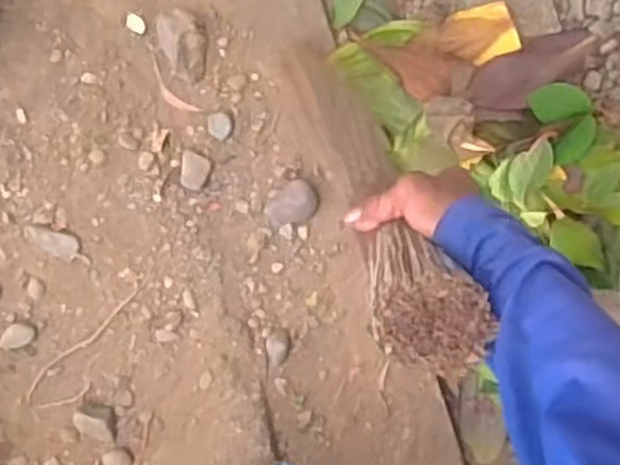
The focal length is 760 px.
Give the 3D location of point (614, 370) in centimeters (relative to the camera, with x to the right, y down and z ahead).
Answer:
(15.1, 6.9, 38.6)

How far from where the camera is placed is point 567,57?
3.544 feet

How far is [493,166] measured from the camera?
1.069 m

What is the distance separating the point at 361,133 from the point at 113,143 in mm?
606

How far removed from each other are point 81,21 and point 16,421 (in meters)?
0.680

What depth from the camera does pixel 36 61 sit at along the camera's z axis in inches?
49.88

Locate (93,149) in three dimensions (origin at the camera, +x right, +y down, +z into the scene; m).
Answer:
(-0.361, -0.139, 1.260)

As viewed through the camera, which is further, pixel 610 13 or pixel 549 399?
pixel 610 13

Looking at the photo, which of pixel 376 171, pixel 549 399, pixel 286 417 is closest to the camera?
pixel 549 399

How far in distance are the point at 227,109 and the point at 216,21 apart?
13.7 cm

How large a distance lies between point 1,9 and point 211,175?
0.475 meters

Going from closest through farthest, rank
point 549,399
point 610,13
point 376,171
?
point 549,399
point 376,171
point 610,13

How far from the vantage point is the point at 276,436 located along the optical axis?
3.908ft

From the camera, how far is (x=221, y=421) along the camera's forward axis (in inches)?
46.78

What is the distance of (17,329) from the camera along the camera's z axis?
1262 mm

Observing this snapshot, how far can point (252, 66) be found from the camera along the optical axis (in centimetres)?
119.9

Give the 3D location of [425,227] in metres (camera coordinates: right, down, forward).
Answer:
(0.079, -0.004, 0.527)

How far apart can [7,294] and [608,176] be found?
3.176 feet

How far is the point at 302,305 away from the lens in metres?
1.195

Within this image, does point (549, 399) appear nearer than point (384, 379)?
Yes

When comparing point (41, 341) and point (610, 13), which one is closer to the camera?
point (610, 13)

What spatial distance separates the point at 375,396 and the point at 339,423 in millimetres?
71

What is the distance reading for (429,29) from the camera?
3.655 ft
